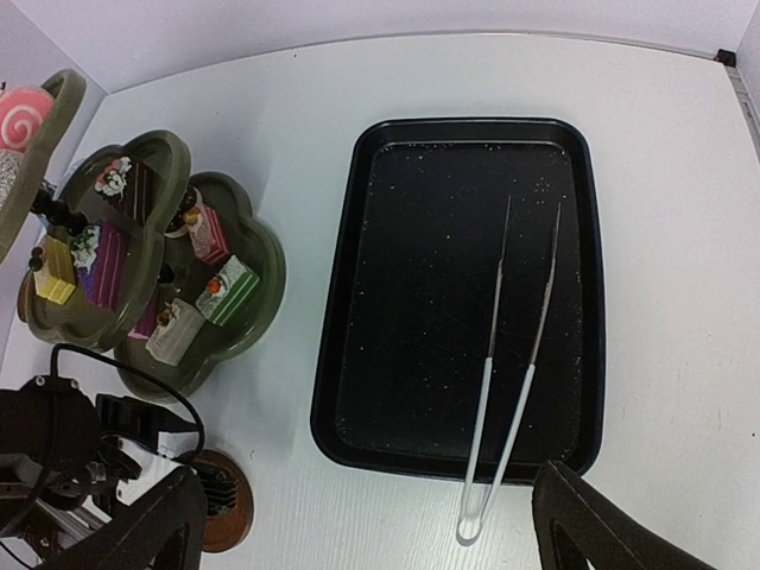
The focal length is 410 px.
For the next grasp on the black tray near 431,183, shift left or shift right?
To line up with the black tray near 431,183, the gripper must shift right.

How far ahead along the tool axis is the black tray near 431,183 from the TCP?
In the gripper's forward direction, the gap from the tips to the black tray near 431,183 measures 346 mm.

